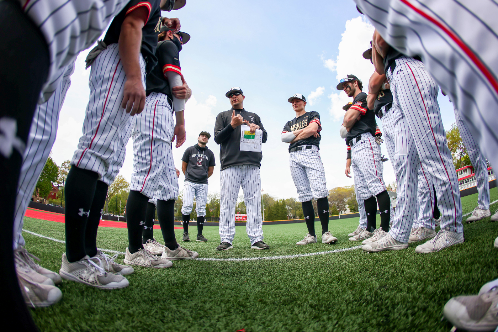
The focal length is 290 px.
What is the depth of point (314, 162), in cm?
288.2
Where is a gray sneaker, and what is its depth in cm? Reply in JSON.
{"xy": [90, 274], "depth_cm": 106.5}
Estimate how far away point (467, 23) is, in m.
0.551
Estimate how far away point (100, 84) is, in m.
1.168
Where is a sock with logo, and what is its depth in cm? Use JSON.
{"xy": [78, 210], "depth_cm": 104.7}
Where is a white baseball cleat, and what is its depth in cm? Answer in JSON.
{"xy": [440, 242], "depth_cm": 146.9}
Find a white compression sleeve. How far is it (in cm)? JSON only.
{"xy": [173, 83], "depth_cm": 170.7}
